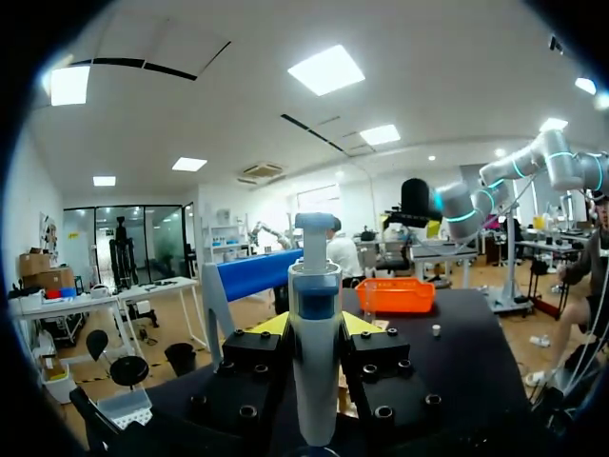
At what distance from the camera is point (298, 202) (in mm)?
6219

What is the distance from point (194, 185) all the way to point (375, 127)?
443.5 cm

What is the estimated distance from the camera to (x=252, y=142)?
2.94m

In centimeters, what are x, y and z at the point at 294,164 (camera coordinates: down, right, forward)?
(-164.0, -43.4, 426.0)

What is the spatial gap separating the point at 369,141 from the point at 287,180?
2.44 meters

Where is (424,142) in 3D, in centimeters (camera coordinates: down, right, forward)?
(-188.5, 217.4, 321.8)

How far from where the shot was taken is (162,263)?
14.640 feet

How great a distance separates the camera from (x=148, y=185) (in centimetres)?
355.3

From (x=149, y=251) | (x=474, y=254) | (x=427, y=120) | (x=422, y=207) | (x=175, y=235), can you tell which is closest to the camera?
(x=422, y=207)

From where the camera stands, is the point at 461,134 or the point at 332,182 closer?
the point at 461,134

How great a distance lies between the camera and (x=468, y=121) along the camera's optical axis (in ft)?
7.03

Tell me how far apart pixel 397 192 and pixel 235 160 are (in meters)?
4.04

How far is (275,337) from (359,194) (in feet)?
18.62

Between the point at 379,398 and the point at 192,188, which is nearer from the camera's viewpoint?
the point at 379,398

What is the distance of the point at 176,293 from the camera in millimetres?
3634

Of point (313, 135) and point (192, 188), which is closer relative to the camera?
point (313, 135)

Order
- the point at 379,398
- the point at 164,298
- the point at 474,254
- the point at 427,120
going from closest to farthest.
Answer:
the point at 379,398 → the point at 474,254 → the point at 427,120 → the point at 164,298

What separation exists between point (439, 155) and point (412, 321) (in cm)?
447.3

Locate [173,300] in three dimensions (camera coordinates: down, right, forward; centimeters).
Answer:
(123.7, -279.7, 318.1)

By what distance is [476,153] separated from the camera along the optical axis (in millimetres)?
3200

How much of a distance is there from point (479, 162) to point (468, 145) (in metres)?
1.51

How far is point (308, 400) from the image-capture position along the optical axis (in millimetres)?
94

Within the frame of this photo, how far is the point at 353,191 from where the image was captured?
5.54 metres
